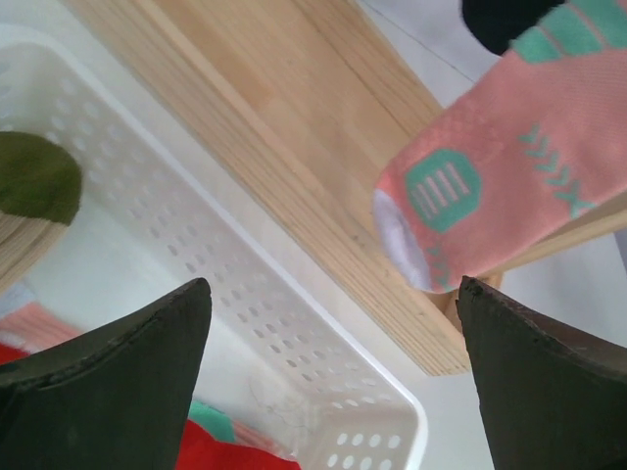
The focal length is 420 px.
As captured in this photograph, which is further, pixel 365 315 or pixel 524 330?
pixel 365 315

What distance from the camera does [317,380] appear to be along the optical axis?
0.890 feet

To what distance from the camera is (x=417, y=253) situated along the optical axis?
0.265 meters

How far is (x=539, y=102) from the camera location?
197 millimetres

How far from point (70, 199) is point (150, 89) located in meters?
0.116

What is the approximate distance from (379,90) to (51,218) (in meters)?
0.349

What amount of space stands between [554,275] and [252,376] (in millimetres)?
487

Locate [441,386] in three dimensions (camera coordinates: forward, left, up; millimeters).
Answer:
(374, -116, -137)

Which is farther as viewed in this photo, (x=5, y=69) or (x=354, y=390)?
(x=354, y=390)

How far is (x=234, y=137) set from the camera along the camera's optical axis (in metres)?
0.302

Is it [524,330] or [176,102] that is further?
[176,102]

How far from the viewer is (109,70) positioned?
11.85 inches

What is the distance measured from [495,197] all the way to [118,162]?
7.98 inches

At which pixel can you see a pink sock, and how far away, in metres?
(557, 166), 0.195 metres

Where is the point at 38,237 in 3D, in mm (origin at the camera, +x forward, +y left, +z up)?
(224, 141, -1)

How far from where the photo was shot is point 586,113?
183mm

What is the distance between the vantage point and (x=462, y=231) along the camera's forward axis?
0.242 m

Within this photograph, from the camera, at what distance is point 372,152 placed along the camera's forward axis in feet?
1.417
